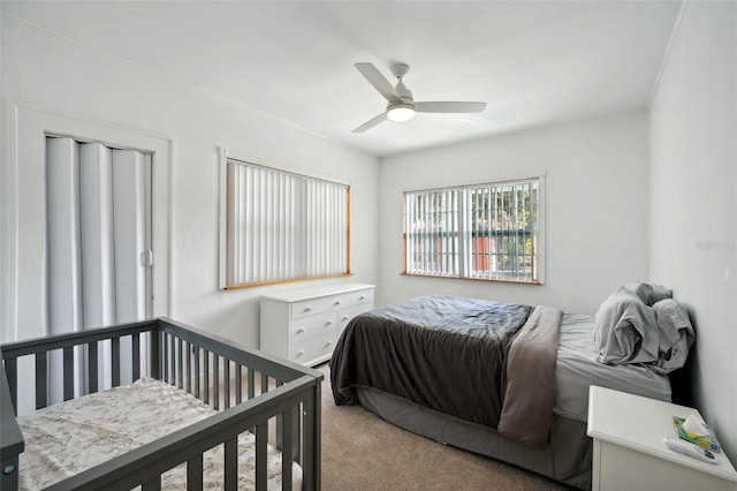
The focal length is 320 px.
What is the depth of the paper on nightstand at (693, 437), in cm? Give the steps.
Opposite edges: (673, 423), (718, 441)
True size ≈ 17.9 cm
Size in the image = √((718 - 673)² + (441 - 423)²) = 48 px
Depth = focal length · true size / size in the image = 320 · 17.9 / 48 = 119.3 cm
